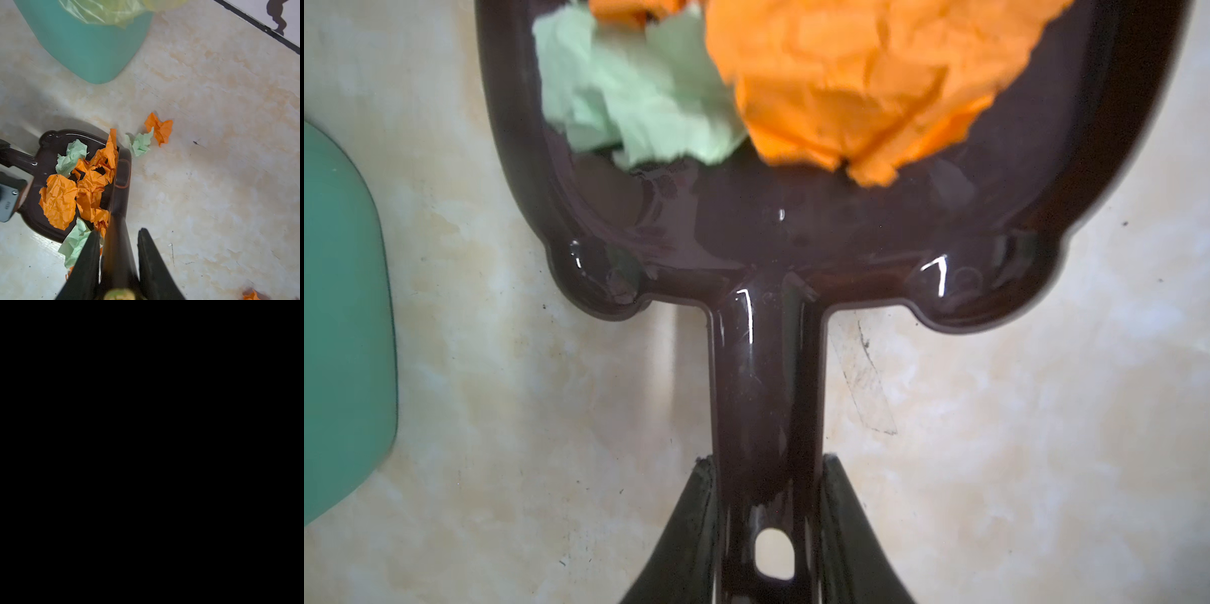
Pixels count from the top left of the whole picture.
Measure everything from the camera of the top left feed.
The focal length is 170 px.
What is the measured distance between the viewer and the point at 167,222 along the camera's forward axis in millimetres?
318

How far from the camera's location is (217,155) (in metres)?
0.356

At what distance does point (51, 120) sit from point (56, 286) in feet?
0.869

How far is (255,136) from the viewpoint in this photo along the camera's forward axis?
1.247ft

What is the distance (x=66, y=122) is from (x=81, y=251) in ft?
0.902

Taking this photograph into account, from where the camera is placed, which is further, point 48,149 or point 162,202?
point 162,202

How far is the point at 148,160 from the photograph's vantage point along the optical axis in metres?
0.322

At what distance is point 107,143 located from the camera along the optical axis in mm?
265

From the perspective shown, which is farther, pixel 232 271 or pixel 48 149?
pixel 232 271

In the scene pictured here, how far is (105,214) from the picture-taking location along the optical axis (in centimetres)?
23.9

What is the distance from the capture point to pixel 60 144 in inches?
10.45

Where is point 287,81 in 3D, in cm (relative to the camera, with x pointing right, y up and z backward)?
(28.4, 13.7, -41.4)

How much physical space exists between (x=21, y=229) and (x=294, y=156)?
52.8cm

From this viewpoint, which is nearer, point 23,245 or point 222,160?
point 23,245

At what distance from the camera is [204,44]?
0.380 meters

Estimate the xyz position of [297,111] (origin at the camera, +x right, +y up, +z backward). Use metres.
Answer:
(0.298, 0.076, -0.410)

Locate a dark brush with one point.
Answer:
[122,171]

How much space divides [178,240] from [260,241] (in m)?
0.152
